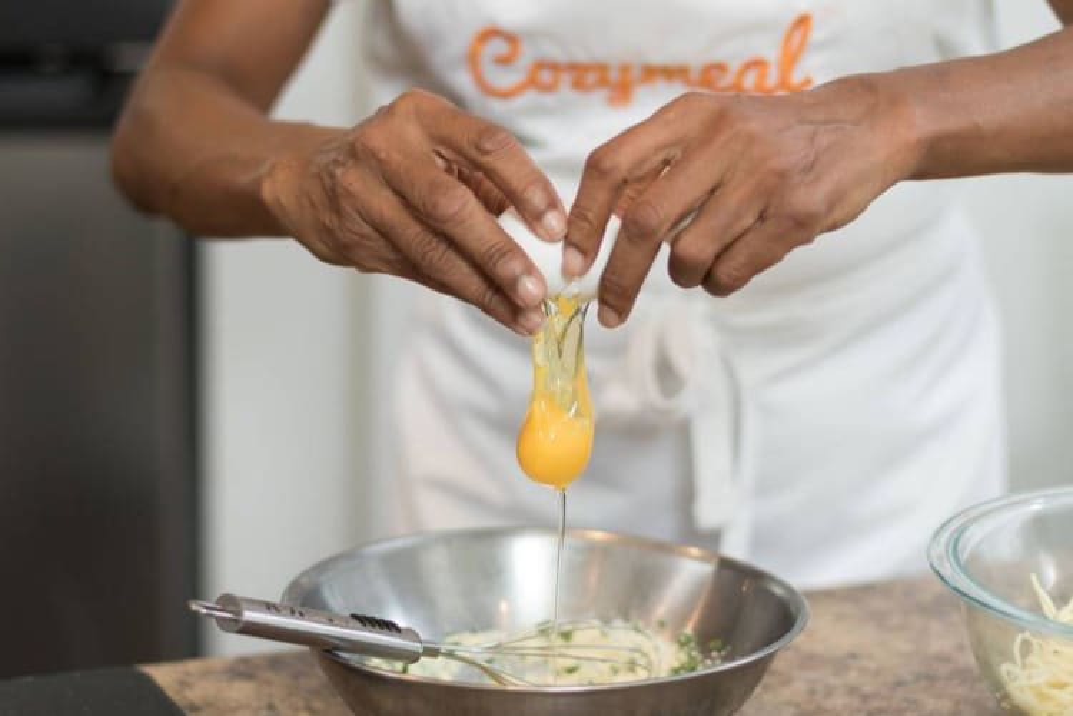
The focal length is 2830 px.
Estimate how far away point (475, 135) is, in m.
1.315
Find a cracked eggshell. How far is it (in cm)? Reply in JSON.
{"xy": [554, 255], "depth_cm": 132.0}
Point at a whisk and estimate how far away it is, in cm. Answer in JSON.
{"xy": [415, 646], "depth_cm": 128.3}
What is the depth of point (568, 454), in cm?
135.7
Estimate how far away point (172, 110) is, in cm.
167.2
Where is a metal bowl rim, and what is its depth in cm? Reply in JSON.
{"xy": [590, 536], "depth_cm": 142.8}
